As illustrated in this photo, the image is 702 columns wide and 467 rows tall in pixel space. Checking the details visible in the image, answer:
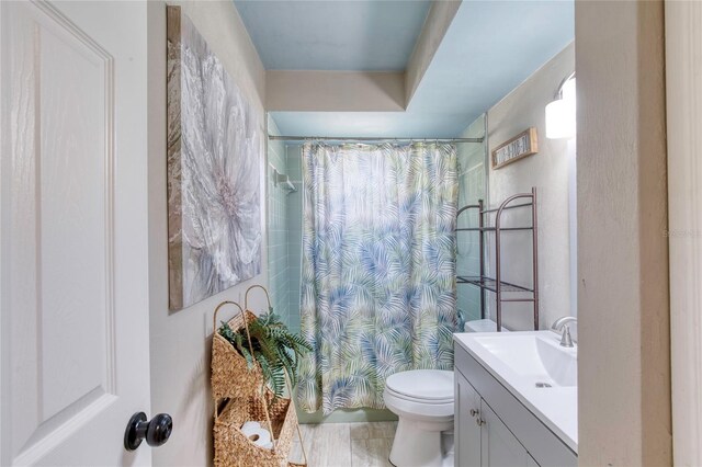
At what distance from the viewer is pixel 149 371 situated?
0.68 metres

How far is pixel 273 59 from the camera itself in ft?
6.34

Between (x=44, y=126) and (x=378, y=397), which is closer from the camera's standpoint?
(x=44, y=126)

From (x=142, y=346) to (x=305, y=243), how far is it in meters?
1.52

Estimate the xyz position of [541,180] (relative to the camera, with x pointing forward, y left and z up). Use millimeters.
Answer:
(1558, -913, 255)

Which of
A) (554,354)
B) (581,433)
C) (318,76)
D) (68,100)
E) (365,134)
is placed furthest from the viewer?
(365,134)

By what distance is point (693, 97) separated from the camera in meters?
0.40

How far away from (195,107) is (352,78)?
136 centimetres

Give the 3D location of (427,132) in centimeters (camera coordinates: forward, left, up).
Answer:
(252, -59, 79)

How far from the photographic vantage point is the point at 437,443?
1778 millimetres

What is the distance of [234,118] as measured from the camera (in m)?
1.27

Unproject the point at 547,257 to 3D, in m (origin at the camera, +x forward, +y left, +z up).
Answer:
(1.53, -0.93, -0.11)

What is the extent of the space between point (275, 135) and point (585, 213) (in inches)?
83.5

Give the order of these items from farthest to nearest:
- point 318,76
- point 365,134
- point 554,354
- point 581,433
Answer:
point 365,134
point 318,76
point 554,354
point 581,433

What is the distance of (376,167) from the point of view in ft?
7.18

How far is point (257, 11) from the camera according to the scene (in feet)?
4.98

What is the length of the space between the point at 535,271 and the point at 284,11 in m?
1.72

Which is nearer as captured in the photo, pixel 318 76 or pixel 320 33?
pixel 320 33

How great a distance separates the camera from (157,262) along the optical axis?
0.79m

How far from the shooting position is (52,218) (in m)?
0.41

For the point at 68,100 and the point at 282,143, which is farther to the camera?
the point at 282,143

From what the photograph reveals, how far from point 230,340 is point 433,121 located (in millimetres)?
1927

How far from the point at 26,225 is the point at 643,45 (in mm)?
811
